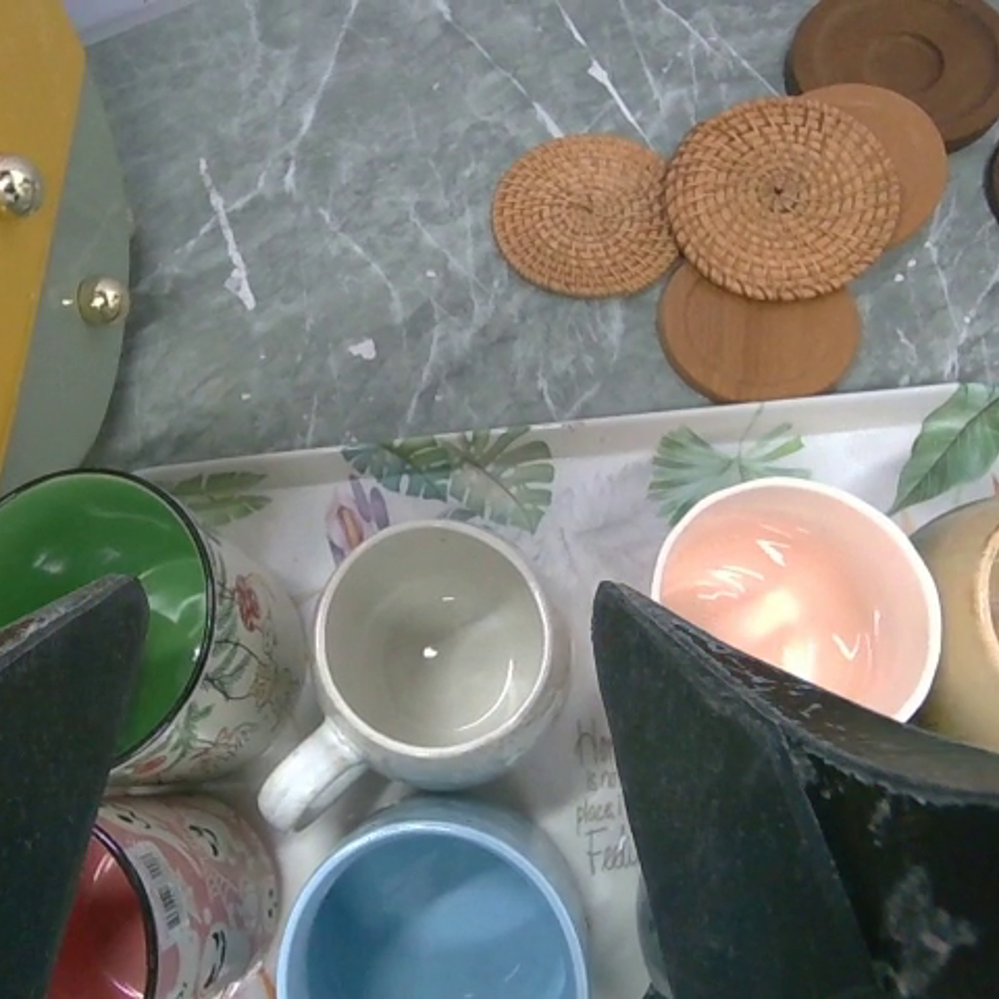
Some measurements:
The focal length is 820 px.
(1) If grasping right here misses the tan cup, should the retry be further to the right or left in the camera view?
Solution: right
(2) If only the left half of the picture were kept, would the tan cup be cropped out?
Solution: yes
